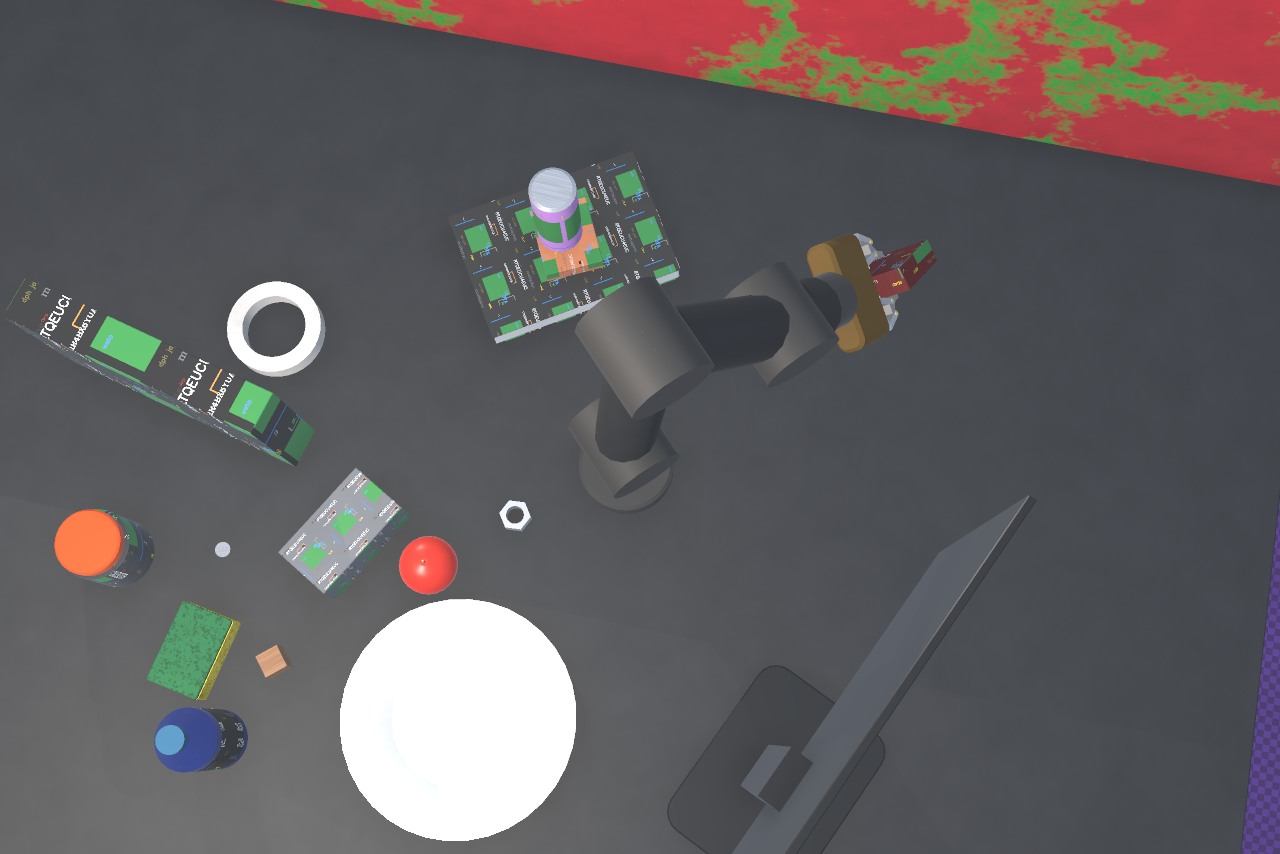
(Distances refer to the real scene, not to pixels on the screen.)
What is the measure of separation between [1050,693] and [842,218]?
0.616 metres

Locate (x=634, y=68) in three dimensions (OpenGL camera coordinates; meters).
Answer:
(-0.007, 0.454, -1.752)

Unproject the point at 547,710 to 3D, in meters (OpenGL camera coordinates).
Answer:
(-0.105, -0.322, -1.570)

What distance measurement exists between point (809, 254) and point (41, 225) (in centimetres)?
96.1

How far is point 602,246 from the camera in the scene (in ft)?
5.474

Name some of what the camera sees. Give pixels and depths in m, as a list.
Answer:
- block (274, 661): 1.570 m
- book (518, 262): 1.665 m

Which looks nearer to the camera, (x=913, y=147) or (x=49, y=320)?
(x=49, y=320)

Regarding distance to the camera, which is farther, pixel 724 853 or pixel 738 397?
pixel 738 397

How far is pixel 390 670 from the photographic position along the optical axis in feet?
5.194

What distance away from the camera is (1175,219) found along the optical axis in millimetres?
1700

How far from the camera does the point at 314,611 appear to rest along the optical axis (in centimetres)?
160.8

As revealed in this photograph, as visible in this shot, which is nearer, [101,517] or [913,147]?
[101,517]

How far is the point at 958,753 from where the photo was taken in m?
1.565

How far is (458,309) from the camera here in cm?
168.6

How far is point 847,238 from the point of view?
1.461 meters

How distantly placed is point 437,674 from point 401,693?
0.046 meters

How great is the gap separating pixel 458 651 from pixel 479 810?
0.587 ft

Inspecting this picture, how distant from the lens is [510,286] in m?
1.659
